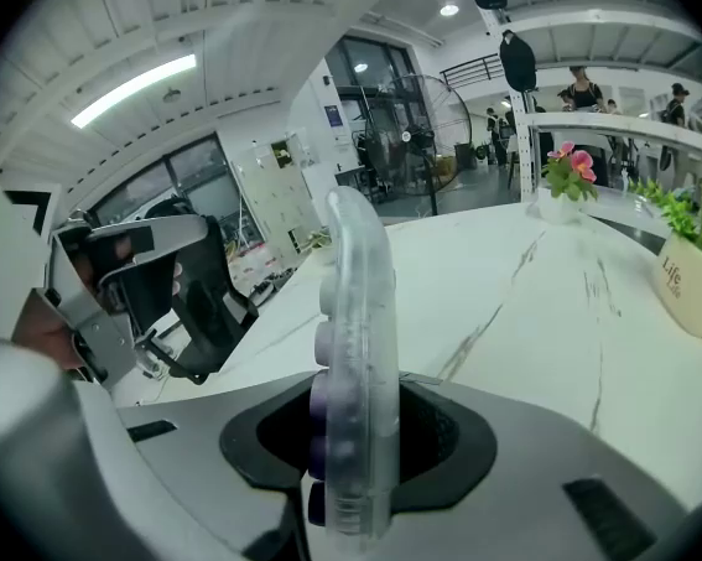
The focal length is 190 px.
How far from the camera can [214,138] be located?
7.614ft

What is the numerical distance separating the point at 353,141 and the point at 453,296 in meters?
4.362

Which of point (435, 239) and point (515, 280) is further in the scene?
point (435, 239)

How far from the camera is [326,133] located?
10.108ft

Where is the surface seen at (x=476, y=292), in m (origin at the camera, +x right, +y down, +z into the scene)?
(0.147, 0.015, 0.194)

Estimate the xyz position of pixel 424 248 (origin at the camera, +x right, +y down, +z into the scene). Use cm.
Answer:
(13.2, -5.8, 32.1)

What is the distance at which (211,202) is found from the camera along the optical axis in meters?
2.646

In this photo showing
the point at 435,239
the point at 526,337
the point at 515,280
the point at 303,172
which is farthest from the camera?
the point at 303,172

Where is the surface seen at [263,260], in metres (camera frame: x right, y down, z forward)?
(-1.373, -0.308, 2.783)

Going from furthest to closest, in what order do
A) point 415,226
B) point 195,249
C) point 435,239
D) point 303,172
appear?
point 303,172 > point 195,249 > point 415,226 > point 435,239

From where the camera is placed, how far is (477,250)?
26.1 centimetres

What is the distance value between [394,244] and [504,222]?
0.779 ft

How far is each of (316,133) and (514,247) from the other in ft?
13.107

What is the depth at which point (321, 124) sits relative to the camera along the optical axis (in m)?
2.977

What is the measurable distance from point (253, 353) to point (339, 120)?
4.421 meters

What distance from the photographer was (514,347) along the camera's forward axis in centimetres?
12.5

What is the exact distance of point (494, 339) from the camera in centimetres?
14.0

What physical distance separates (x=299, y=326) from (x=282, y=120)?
3912mm

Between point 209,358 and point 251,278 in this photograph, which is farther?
point 251,278

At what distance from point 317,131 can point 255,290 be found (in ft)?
10.140

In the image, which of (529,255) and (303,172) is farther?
(303,172)

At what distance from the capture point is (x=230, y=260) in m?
2.820

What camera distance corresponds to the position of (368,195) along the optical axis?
3.828 m
